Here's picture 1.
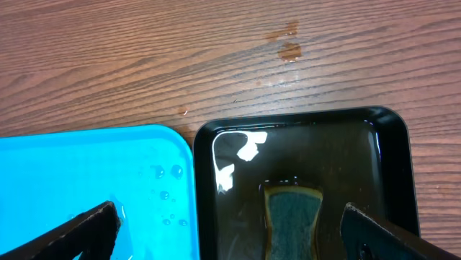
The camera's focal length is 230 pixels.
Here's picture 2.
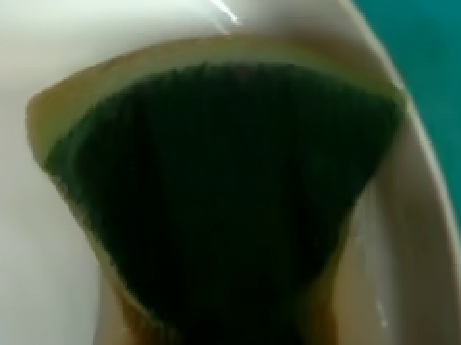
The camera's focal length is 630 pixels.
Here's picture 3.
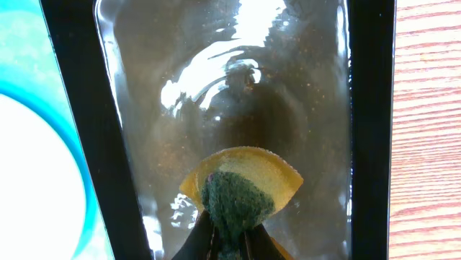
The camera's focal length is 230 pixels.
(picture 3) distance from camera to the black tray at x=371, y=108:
5.9 inches
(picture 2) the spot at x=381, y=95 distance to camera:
4.2 inches
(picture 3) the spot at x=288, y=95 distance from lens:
6.7 inches
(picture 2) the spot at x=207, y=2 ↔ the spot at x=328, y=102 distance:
1.1 inches
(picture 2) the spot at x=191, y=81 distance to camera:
4.2 inches
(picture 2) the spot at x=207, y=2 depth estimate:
4.4 inches
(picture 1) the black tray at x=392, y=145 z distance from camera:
8.3 inches
